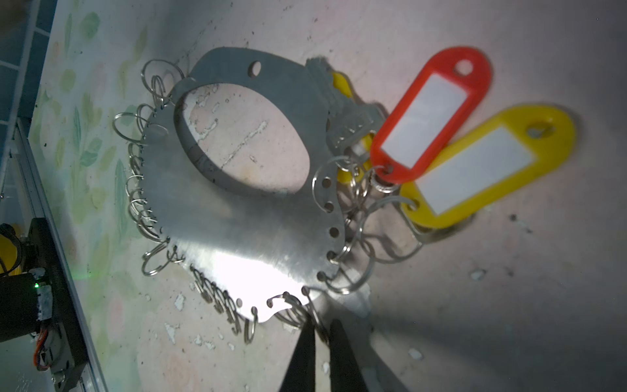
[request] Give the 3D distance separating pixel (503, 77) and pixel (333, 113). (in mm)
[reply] Approx. 59 millimetres
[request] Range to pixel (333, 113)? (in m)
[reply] Approx. 0.097 metres
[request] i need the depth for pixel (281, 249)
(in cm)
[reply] Approx. 10.7 centimetres
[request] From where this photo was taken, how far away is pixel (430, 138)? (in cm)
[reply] Approx. 7.6 centimetres
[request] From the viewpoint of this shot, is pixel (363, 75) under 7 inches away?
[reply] Yes
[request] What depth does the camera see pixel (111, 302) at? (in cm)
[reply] Approx. 20.1 centimetres
